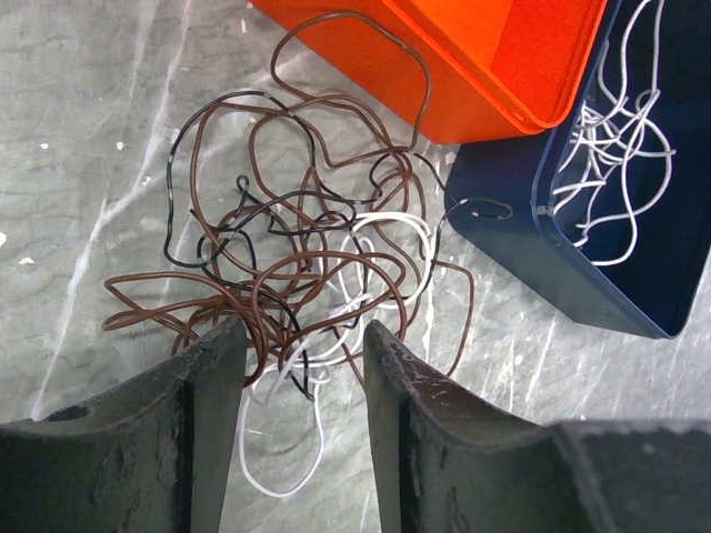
### gripper needs to line up with the dark blue tray at <496, 166>. which way should it move sideways, left or right?
Right

### Should the gripper translate right or left in the image frame to increase separation from the orange tray at <502, 49>?
Left

### Image-space vertical direction needed to move the dark blue tray at <496, 166> onto the orange tray at <502, 49>: up or down?
Up

